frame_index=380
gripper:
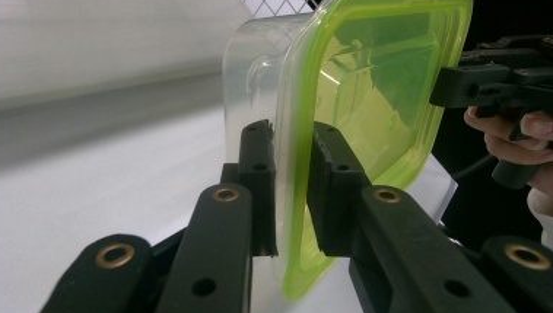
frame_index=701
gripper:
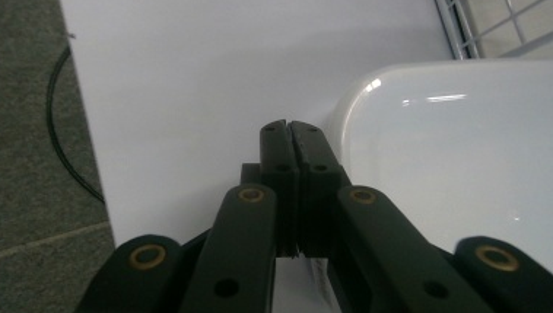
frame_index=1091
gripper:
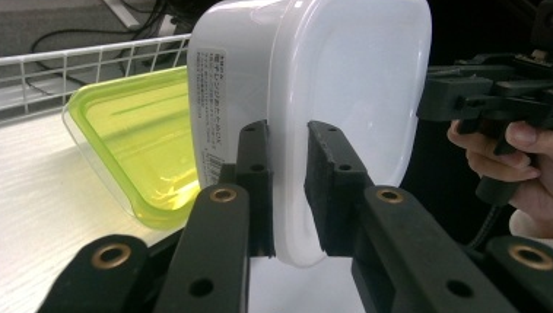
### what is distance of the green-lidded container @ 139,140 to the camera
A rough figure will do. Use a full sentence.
The range from the camera to the green-lidded container @ 139,140 is 0.21 m.

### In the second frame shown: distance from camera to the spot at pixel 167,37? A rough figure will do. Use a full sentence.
From where the picture was taken, the spot at pixel 167,37 is about 0.16 m away.

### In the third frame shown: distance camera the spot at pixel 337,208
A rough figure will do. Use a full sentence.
The camera sees the spot at pixel 337,208 at a depth of 0.08 m.

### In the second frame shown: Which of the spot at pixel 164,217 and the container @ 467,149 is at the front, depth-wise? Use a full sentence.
Of the spot at pixel 164,217 and the container @ 467,149, nearest the camera position is the spot at pixel 164,217.

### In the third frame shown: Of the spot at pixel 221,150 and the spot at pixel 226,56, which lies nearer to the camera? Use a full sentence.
Weighing the spot at pixel 221,150 against the spot at pixel 226,56 for camera distance, the nearer is the spot at pixel 226,56.

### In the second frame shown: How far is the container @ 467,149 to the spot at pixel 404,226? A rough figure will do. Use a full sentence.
Measured in 3D, the distance from the container @ 467,149 to the spot at pixel 404,226 is 0.14 m.

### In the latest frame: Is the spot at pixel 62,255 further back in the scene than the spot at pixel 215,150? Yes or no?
yes

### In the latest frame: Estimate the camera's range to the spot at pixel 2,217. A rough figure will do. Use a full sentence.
The spot at pixel 2,217 has a depth from the camera of 0.18 m.

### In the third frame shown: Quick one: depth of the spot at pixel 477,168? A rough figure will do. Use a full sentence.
The photo places the spot at pixel 477,168 at a depth of 0.25 m.

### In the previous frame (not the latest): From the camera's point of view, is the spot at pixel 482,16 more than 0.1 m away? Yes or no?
yes

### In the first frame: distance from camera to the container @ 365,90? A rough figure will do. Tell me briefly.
The container @ 365,90 lies at roughly 0.18 m from the camera.

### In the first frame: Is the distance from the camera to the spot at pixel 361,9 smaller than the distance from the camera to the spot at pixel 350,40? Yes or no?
yes

